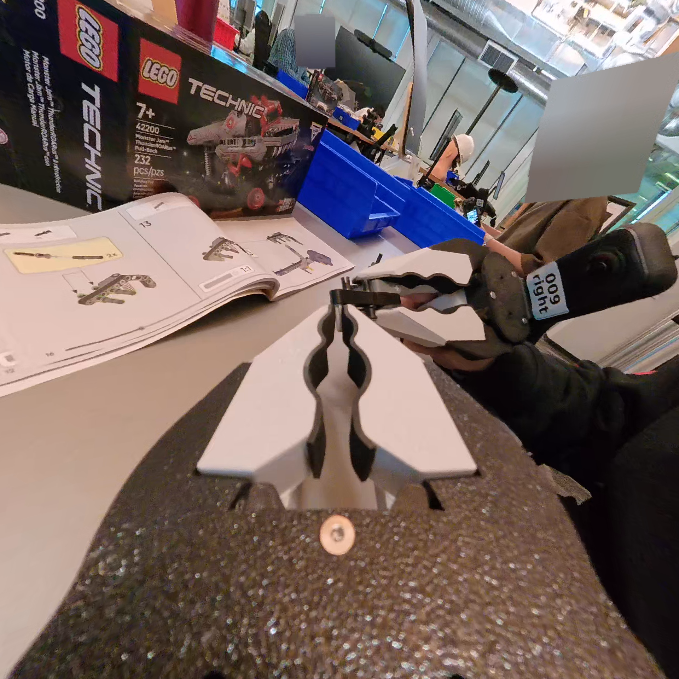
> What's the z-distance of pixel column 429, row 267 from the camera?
Approximately 0.193 m
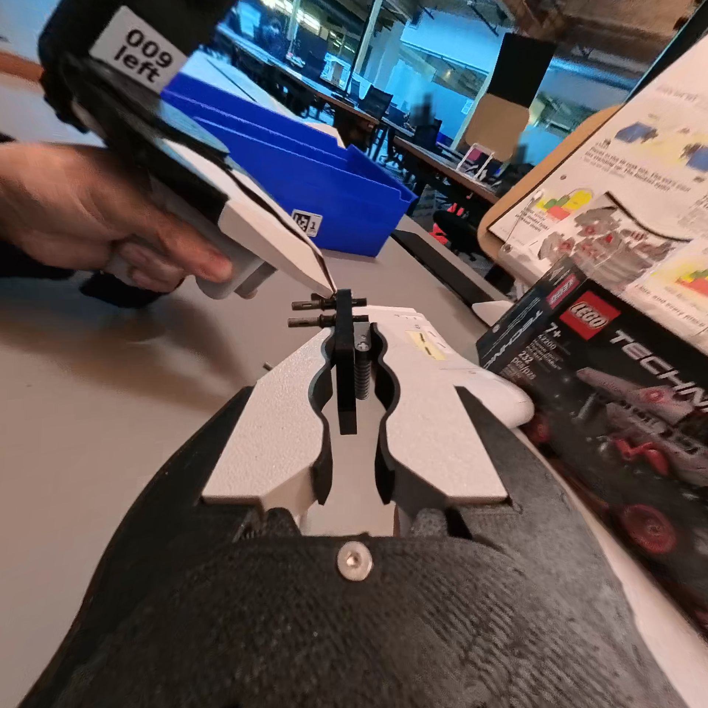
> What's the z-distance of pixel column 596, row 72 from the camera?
Approximately 4.756 m
